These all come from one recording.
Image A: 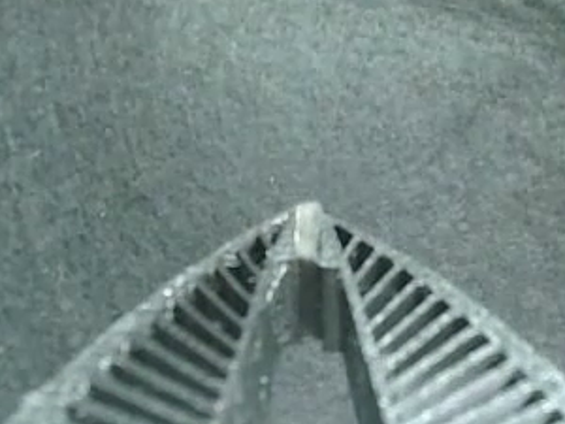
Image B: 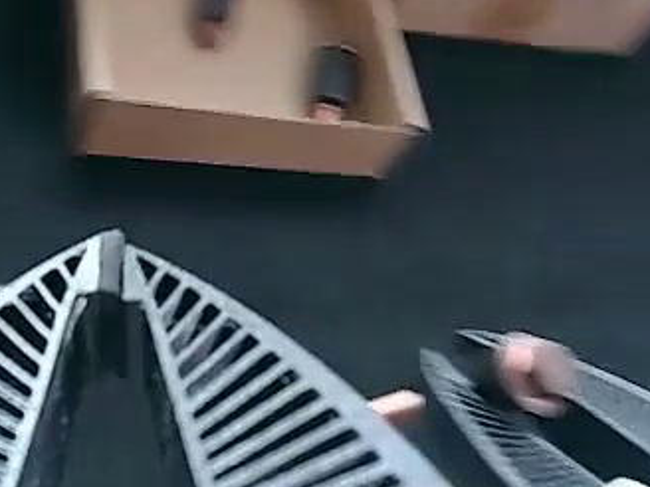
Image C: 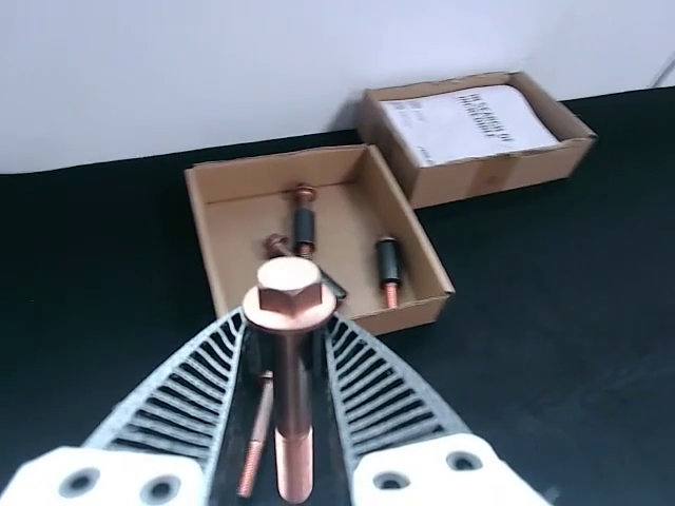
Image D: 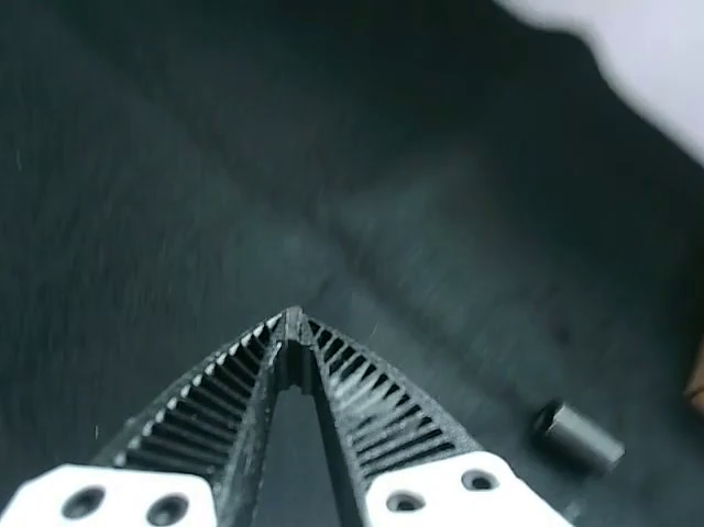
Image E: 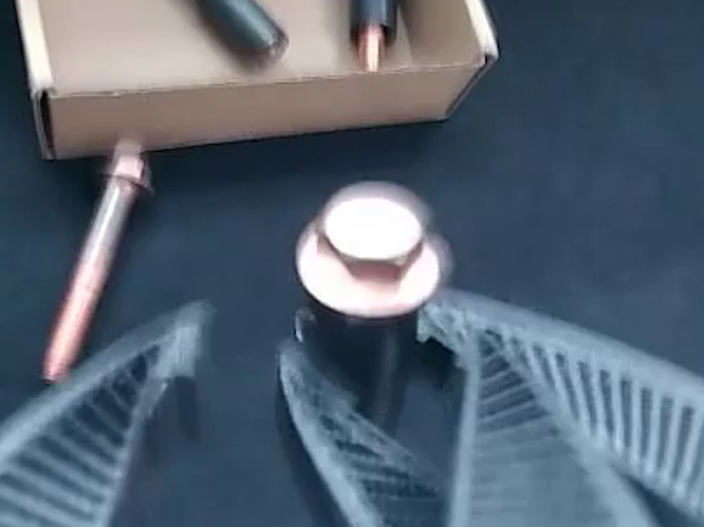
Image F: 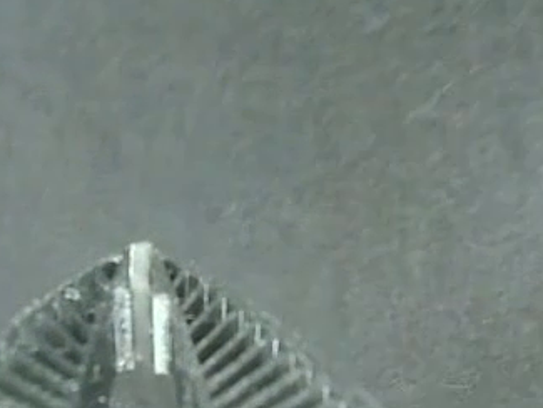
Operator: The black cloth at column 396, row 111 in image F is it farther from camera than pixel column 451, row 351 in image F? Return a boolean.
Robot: false
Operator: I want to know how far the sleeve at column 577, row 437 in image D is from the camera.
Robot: approx. 22.2 centimeters
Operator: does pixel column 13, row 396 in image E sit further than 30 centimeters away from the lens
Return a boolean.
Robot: false
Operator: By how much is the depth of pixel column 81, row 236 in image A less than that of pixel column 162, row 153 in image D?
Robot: 7.3 centimeters
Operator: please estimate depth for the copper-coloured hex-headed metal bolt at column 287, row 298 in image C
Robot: approx. 11.4 centimeters
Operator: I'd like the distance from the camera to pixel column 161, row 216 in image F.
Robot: approx. 21.7 centimeters
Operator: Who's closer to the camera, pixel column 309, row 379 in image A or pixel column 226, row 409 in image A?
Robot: pixel column 226, row 409 in image A
